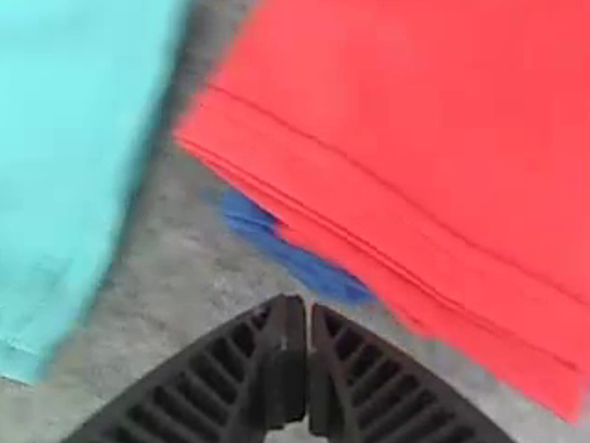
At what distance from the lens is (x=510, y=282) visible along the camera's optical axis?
227mm

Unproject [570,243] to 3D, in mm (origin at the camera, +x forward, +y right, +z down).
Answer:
(230, 77, 6)

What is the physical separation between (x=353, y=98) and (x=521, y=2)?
57 mm

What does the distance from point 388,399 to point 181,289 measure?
0.575 feet

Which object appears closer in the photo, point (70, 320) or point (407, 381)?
point (407, 381)

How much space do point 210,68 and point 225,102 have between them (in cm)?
4.5

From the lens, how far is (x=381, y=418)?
106 millimetres

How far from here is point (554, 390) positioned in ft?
0.77

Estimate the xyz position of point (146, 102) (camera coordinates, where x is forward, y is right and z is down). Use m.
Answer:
(0.257, -0.045, -0.037)

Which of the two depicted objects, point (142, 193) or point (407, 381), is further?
point (142, 193)

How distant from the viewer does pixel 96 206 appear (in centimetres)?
26.2

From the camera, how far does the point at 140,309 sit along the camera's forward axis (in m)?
0.28

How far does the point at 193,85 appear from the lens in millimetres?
272

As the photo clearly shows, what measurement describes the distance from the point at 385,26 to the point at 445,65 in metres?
0.02

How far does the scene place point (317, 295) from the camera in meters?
0.29

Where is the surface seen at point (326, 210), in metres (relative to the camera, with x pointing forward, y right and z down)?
(0.225, 0.008, -0.003)

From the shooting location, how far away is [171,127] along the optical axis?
0.27m

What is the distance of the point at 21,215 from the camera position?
260 mm

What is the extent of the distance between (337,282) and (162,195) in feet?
0.21

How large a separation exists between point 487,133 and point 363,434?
0.478 feet

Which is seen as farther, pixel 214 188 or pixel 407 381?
pixel 214 188
